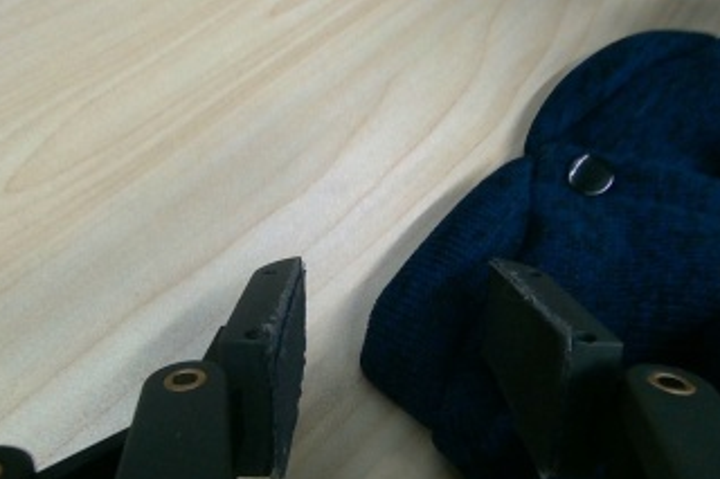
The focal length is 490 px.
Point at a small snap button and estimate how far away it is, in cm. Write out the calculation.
Pixel: (588, 176)
Opposite edges: (570, 165), (610, 185)
Apparent size = √((610 − 570)² + (185 − 165)²) = 45 px
Actual size ≈ 1.1 cm
Depth = focal length × actual size / apparent size = 490 × 1.1 / 45 = 12.0 cm
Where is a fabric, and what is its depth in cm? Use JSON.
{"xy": [689, 255], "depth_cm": 9.9}
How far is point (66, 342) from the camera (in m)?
0.116
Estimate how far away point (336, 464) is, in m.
0.112
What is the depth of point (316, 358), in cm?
12.2
